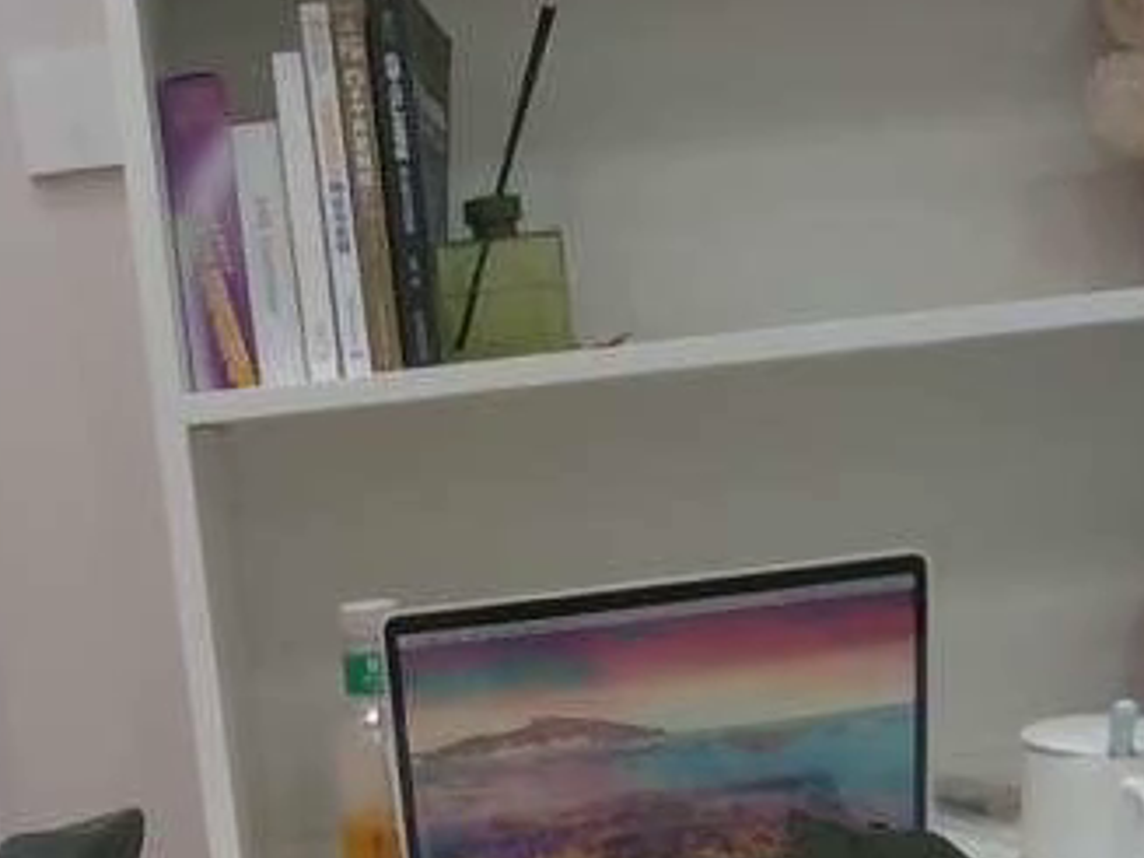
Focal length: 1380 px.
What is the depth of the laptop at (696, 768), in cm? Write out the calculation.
Actual size ≈ 29.7 cm
Endpoints: (403, 802), (925, 743)
Size in the image = sqrt((925 - 403)^2 + (802 - 743)^2) = 525 px
Depth = focal length * actual size / size in the image = 1380 * 29.7 / 525 = 78.1 cm
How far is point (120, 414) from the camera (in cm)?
107.2
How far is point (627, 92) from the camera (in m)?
1.062
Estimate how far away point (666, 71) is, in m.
1.062
